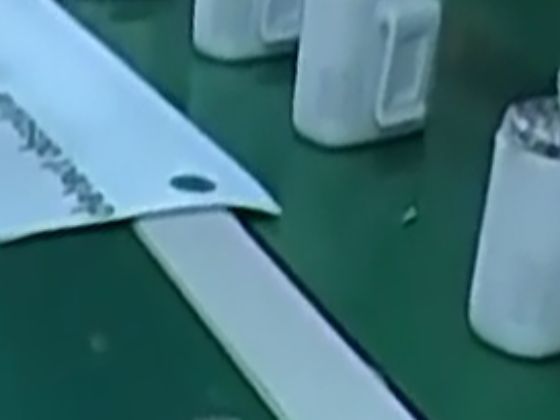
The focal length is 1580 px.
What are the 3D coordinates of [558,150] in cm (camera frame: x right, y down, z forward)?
(8.9, -1.9, 53.7)

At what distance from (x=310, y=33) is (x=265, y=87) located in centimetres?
8.1

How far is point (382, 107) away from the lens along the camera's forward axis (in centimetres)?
72.8

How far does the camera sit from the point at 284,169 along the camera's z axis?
0.770 m

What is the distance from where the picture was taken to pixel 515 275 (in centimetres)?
55.7

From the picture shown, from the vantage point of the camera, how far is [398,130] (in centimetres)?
74.3

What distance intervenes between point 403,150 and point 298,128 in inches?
1.91

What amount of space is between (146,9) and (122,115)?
0.134m

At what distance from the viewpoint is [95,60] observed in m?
0.797

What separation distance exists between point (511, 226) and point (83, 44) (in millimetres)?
312

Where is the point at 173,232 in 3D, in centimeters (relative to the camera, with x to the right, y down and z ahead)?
(-4.3, 0.9, 64.7)

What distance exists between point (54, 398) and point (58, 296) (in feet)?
0.250

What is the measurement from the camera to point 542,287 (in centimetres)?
55.2

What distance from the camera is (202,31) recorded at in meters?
0.840

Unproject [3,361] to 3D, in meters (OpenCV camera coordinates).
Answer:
(-0.091, 0.050, 0.514)

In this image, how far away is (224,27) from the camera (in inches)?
32.85

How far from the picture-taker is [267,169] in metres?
0.787
